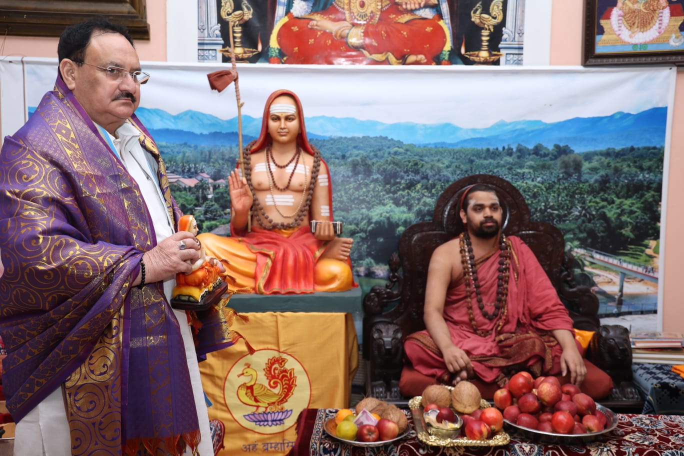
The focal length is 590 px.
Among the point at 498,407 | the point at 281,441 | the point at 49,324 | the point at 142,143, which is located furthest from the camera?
the point at 281,441

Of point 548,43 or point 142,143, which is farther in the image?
point 548,43

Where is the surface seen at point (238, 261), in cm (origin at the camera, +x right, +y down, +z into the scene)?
(-66, 22, 378)

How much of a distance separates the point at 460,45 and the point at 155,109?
7.82 ft

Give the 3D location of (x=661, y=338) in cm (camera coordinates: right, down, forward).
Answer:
(221, 76, 407)

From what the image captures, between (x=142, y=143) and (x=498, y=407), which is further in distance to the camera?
(x=498, y=407)

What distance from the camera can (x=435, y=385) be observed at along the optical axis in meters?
2.87

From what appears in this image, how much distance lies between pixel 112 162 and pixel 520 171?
135 inches

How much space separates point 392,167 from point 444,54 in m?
0.95

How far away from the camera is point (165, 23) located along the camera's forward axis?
4.49m

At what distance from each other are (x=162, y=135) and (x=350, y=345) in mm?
2181

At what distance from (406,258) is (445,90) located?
139 cm

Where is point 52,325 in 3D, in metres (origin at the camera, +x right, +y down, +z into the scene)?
(-0.88, 0.30, 1.79)

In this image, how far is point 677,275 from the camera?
4543 millimetres

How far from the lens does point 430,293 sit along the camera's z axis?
3.79m

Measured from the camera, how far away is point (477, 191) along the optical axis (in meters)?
3.91

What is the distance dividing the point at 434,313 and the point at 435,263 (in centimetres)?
33

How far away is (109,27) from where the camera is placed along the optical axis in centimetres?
198

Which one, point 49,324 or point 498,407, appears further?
point 498,407

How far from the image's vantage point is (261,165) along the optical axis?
4055 mm

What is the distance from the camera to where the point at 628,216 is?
4.54 metres

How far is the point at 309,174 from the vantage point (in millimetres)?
4055

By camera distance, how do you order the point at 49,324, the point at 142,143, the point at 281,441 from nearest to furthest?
the point at 49,324
the point at 142,143
the point at 281,441
